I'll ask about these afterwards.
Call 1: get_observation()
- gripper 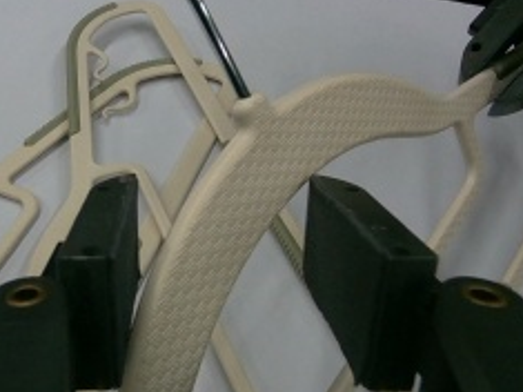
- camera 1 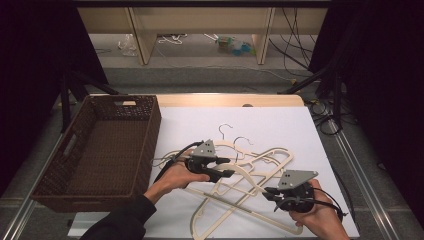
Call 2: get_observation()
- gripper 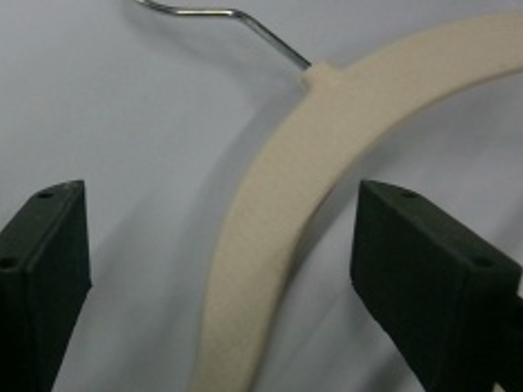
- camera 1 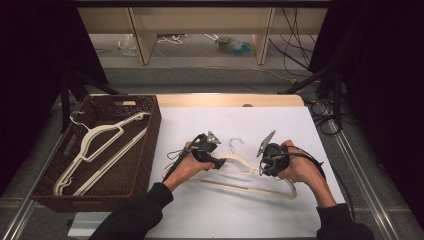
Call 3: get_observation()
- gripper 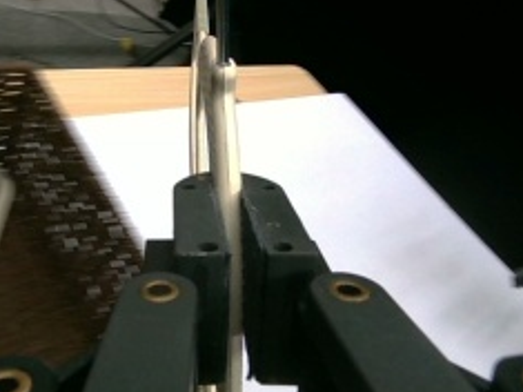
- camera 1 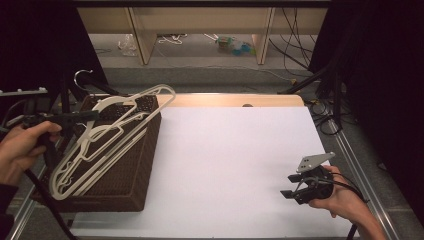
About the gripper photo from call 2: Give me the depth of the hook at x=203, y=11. about 0.142 m
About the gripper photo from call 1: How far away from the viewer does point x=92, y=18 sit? about 0.285 m
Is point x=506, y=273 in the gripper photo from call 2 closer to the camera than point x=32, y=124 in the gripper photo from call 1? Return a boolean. true
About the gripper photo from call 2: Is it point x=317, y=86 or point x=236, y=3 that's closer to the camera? point x=317, y=86
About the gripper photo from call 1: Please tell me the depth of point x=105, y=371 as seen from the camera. about 0.072 m
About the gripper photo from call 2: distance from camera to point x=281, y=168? about 0.100 m
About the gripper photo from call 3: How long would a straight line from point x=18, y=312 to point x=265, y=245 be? about 0.299 m
